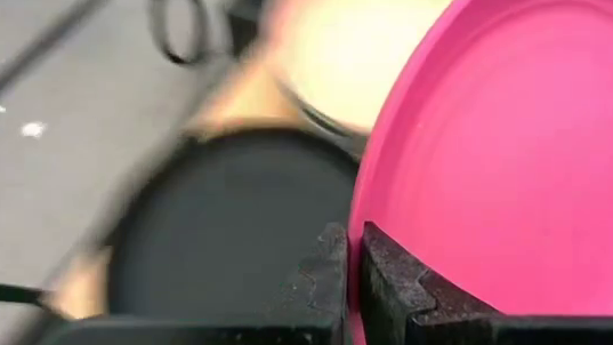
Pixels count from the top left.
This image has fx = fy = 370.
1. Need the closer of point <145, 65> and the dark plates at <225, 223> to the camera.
It looks like the dark plates at <225, 223> is nearer.
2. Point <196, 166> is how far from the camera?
Roughly 0.310 m.
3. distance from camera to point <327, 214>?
Roughly 0.294 m from the viewpoint.
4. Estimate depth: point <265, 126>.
The depth is 0.323 m.
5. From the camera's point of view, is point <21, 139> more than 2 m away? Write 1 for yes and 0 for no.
0
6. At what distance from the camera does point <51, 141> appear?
It's 1.285 m away.
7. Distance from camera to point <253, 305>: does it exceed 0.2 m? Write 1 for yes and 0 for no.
1
